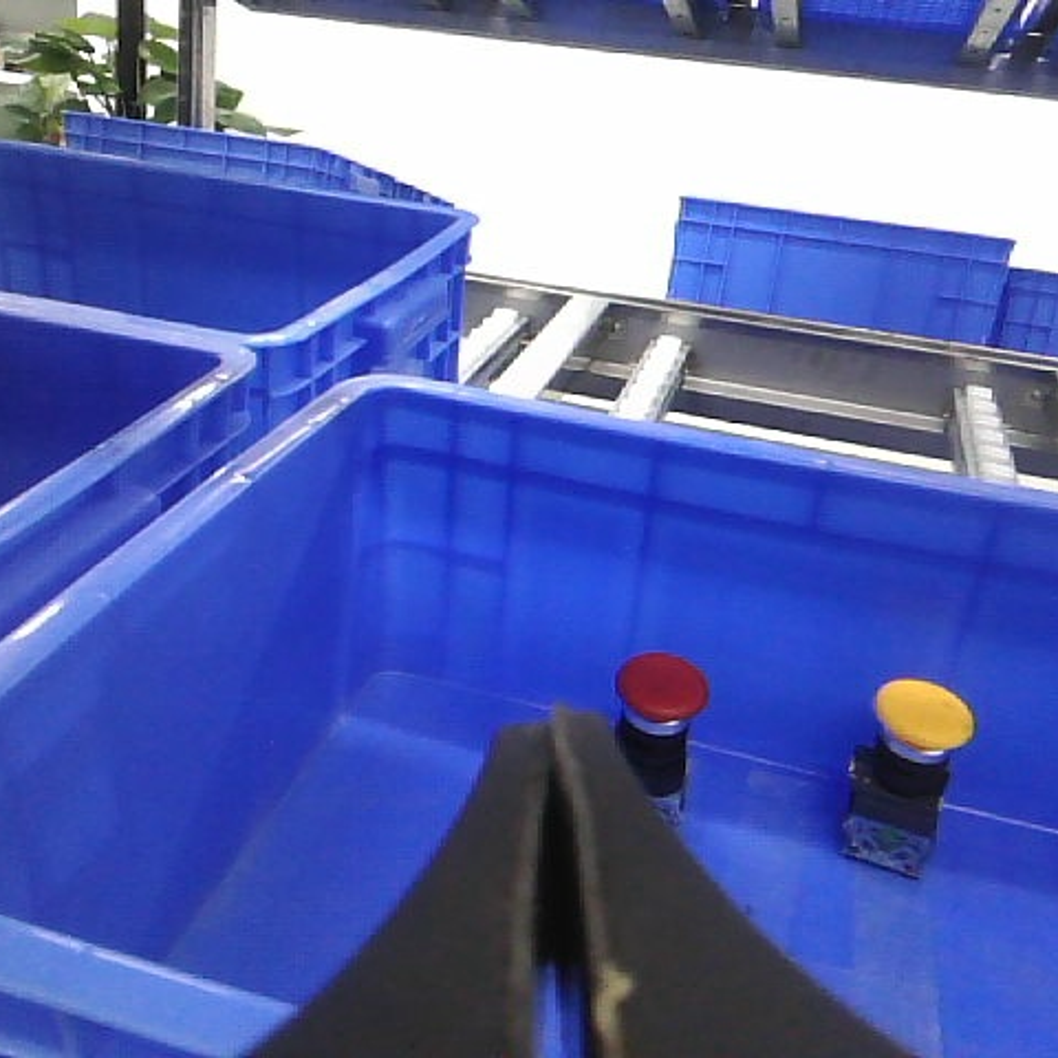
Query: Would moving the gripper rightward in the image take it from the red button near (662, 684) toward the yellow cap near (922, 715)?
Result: yes
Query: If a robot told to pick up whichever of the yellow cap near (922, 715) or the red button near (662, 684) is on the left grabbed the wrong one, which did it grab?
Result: the yellow cap
